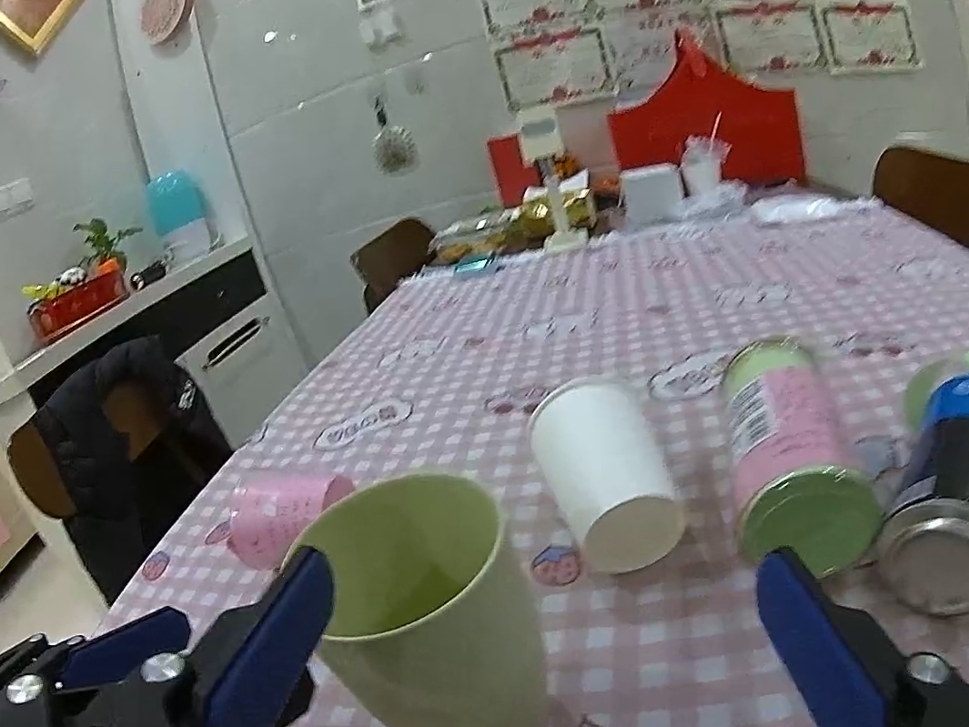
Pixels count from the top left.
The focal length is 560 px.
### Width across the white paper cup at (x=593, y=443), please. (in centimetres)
~5.6 cm

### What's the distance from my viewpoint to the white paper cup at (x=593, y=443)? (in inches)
~10.8 in

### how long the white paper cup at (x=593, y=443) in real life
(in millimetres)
~105 mm

